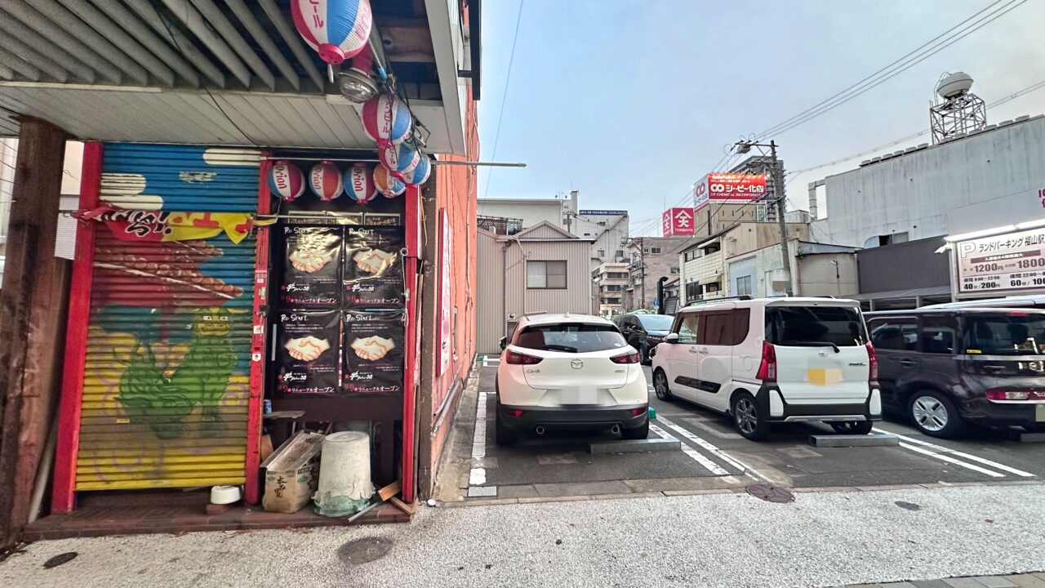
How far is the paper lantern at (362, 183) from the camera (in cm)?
375.6
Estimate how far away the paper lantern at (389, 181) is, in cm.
368.0
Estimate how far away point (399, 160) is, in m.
3.146
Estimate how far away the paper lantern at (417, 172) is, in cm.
360.0
